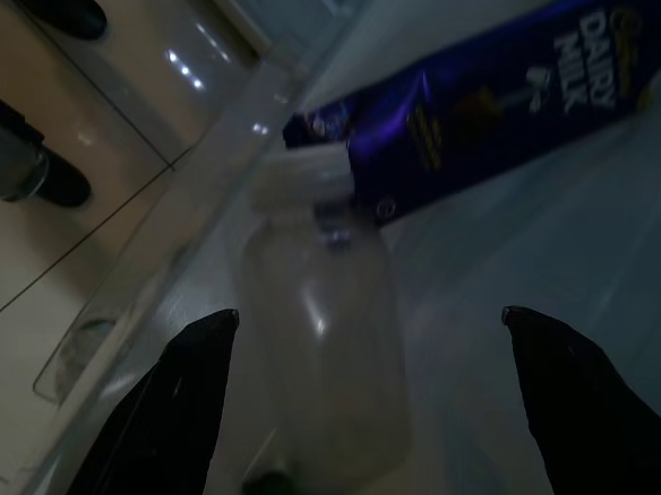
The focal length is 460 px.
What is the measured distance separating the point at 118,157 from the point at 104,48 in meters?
0.176

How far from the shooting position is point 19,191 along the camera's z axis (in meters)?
0.439

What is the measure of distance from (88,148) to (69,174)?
0.065m

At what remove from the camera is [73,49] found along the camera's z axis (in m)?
0.717

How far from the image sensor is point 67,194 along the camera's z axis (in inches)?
27.67

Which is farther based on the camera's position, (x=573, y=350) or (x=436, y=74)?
(x=436, y=74)

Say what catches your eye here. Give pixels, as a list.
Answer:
- clear plastic bottle (327, 349)

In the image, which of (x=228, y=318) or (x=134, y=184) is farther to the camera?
(x=134, y=184)

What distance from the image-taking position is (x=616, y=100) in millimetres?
162

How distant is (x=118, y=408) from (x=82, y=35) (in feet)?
2.640

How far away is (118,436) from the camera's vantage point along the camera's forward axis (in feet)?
0.234

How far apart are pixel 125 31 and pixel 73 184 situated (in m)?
0.273

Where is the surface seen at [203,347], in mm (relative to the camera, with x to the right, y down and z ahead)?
(-25, 19, 89)

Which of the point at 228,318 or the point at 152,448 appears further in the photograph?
the point at 228,318

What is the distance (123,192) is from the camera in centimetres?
77.3

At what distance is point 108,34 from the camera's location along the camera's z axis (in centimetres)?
73.7

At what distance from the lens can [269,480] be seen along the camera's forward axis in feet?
0.638

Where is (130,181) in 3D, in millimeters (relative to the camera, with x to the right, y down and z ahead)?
(-340, -113, 775)
